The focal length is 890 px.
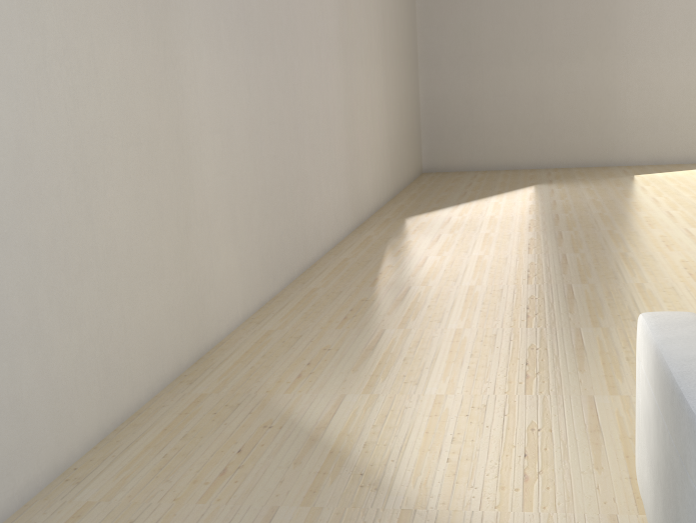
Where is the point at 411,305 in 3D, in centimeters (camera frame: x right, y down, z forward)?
(33, 23, 457)

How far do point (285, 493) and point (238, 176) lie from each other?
87.2 inches

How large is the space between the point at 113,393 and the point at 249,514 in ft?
2.98

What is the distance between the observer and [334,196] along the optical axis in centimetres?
647

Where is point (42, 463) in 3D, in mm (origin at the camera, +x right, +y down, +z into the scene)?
(-895, 593, 2644)

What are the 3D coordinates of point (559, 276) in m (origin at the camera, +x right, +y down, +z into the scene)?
(1.22, 0.09, 5.03)

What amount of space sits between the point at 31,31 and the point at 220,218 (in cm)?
161

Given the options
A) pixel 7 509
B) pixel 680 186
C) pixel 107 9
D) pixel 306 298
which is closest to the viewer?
pixel 7 509

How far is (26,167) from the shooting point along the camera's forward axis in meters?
2.60

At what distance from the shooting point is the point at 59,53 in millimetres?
2791

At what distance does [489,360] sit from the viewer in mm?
3574

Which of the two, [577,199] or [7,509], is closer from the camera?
[7,509]

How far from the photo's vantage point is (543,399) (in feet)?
10.1

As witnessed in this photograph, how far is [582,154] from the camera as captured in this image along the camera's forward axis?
11.2 meters

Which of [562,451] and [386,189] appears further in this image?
[386,189]

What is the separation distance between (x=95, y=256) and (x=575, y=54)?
9170 millimetres

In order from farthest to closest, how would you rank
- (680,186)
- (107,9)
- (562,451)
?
(680,186), (107,9), (562,451)

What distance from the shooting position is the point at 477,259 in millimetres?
5666

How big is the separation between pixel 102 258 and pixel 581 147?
29.9 feet

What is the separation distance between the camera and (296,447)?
2.82 meters

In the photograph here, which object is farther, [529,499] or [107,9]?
[107,9]

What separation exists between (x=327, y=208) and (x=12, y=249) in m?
3.82

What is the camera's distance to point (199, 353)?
3.86 metres
